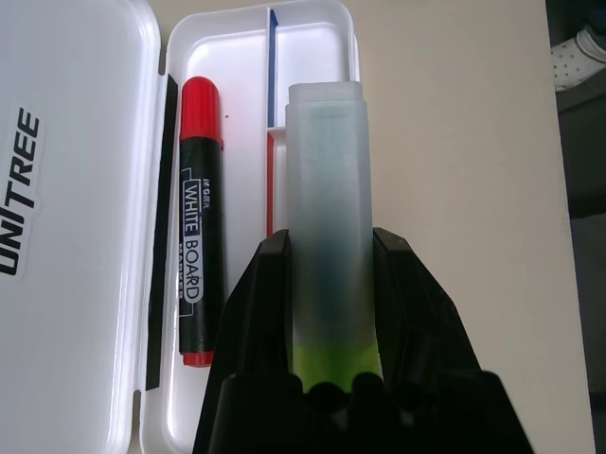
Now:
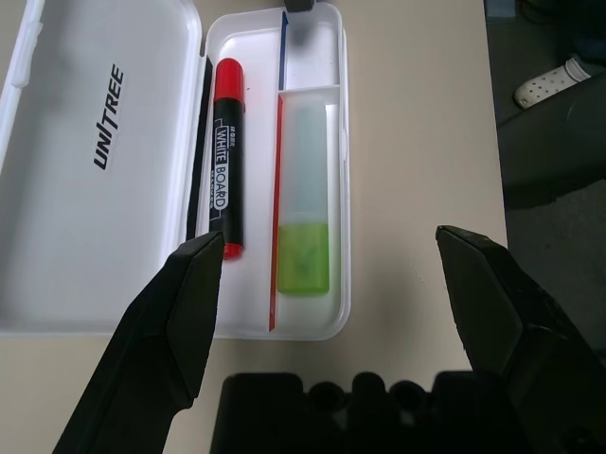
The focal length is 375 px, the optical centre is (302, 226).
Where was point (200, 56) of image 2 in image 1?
[159, 74]
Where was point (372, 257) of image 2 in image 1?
hidden
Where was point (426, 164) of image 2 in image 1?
[470, 232]
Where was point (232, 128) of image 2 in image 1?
[205, 181]
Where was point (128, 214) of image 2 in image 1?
[59, 327]
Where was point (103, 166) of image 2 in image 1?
[13, 271]
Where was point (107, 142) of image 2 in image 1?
[17, 231]
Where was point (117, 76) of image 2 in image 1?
[29, 125]
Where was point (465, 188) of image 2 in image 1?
[523, 269]
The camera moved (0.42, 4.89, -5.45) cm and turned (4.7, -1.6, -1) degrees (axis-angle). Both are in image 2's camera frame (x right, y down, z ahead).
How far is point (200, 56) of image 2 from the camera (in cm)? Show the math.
Match in image 1: (159, 74)
Lens distortion: small
Corrected for the turn = (159, 74) rotated by (-4.7, 1.6, 1) degrees = (177, 108)
Parallax in y = 108 - 56 = 52 px
Pixels from centre = 108 - 226 = -118 px
Depth = (focal length * move down - pixels from centre * move ahead) / parallax = (375 * 4.89 - (-118) * (-5.45)) / 52 = (1833.75 - 643.1) / 52 = 1190.65 / 52 = 22.9 cm
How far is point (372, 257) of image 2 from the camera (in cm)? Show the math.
Match in image 1: hidden, so can't triangulate
Depth by eye ~ 19.0 cm
